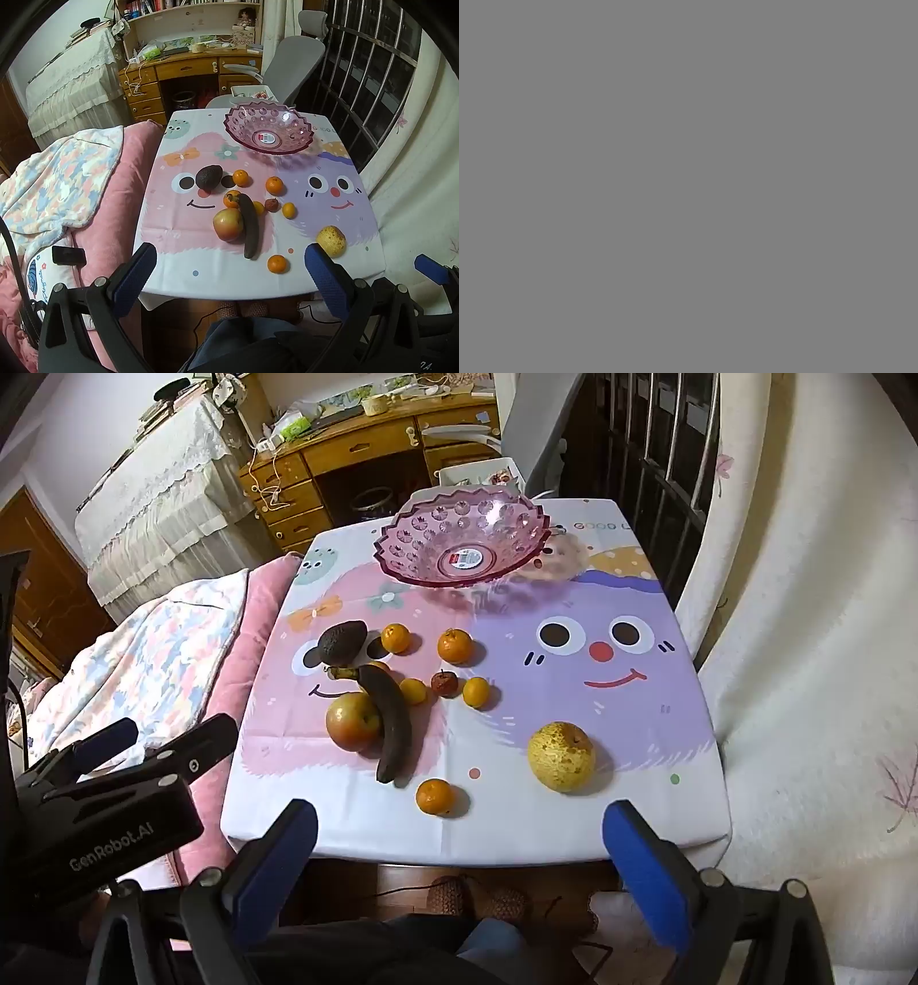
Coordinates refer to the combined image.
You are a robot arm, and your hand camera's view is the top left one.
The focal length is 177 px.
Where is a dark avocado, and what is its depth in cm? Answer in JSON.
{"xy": [208, 177], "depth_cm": 40.9}
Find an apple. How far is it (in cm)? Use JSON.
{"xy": [228, 224], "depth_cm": 33.6}
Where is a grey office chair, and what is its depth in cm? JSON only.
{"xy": [290, 69], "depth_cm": 68.5}
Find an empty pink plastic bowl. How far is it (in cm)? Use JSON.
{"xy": [268, 129], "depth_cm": 57.4}
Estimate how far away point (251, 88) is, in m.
1.00
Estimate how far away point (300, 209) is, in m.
0.42
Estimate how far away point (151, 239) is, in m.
0.38
